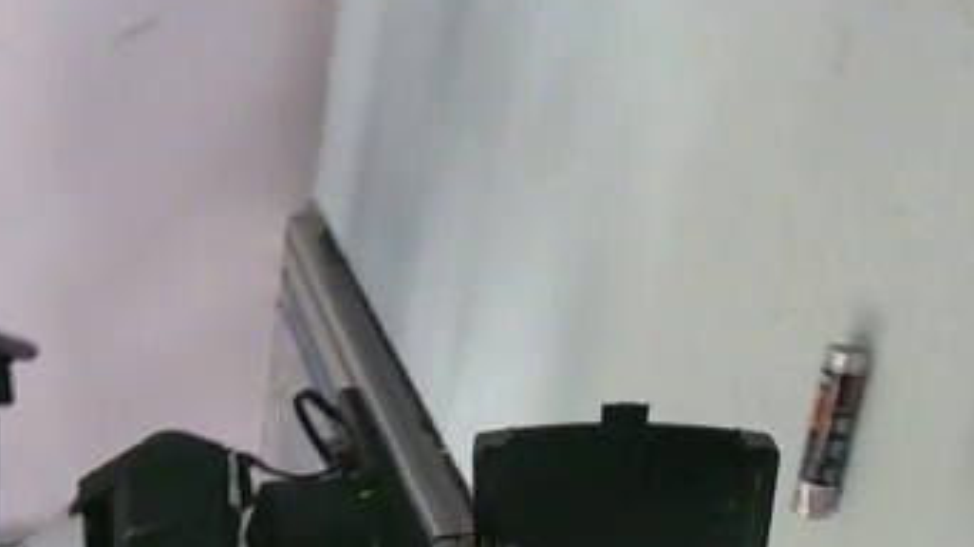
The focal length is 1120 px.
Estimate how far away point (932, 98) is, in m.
0.24
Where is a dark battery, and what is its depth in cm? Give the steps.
Pixel: (850, 363)
Edge pixels: (812, 515), (850, 346)
Size in pixels = √((850 − 812)² + (515 − 346)²) = 173 px
True size ≈ 4.2 cm
Distance = focal length × true size / size in pixels = 1120 × 4.2 / 173 = 27.2 cm
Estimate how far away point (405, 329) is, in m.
0.58
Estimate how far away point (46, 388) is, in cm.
81.7
